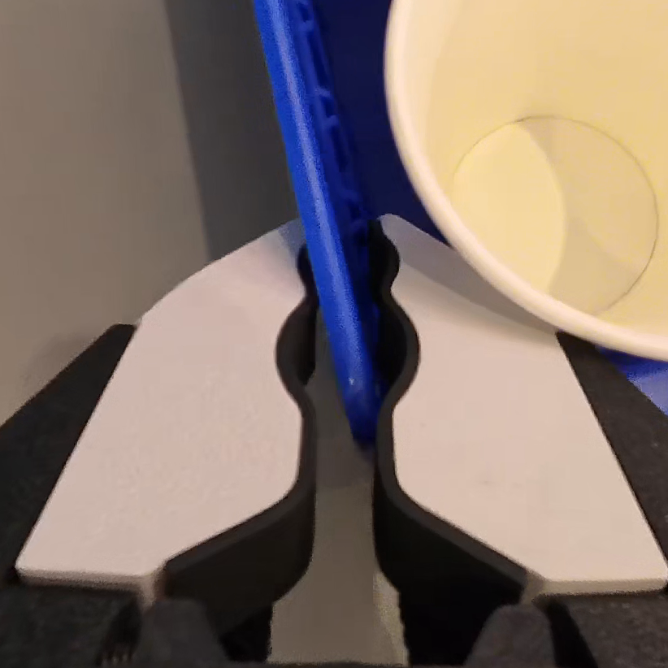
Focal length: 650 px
Input: camera to point (64, 75) distance pls
Use cm.
Output: 21.9 cm
Input: What's the distance from my viewpoint to point (610, 388)? Use cm.
Output: 8.7 cm
Input: Compare point (49, 79) with point (436, 84): which one is closer to the camera?
Output: point (436, 84)
Input: Along the viewing direction, how far away is point (589, 358)? Use cm.
Output: 9.1 cm
